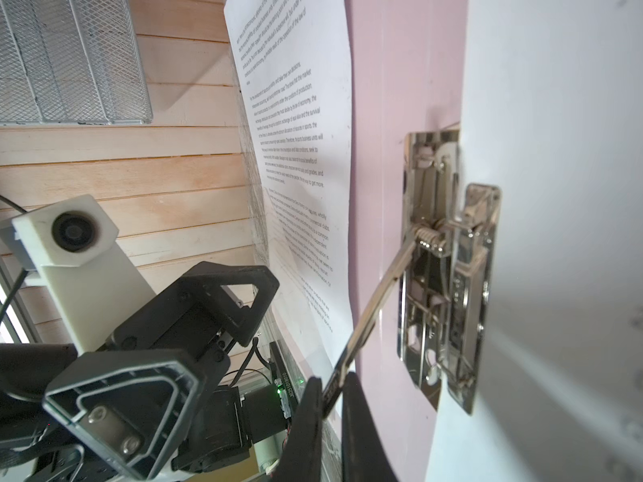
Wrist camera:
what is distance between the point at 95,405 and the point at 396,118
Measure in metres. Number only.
0.179

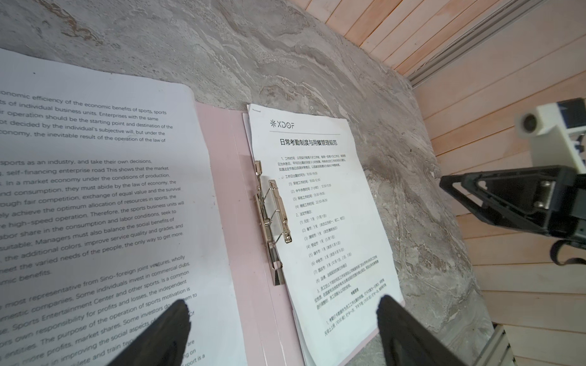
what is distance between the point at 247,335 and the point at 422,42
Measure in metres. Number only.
0.807

